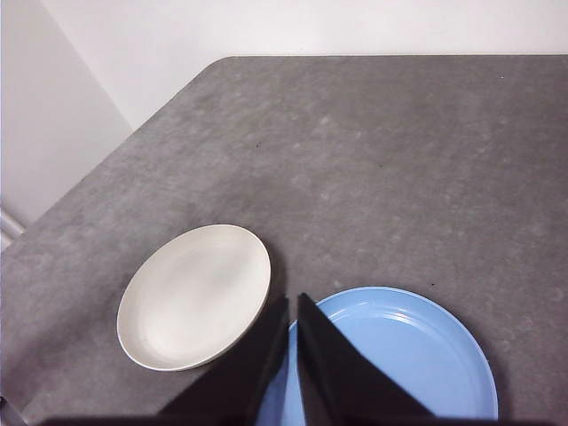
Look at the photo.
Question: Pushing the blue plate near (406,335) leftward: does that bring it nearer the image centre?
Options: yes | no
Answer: yes

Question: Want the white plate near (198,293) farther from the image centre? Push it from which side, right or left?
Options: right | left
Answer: right

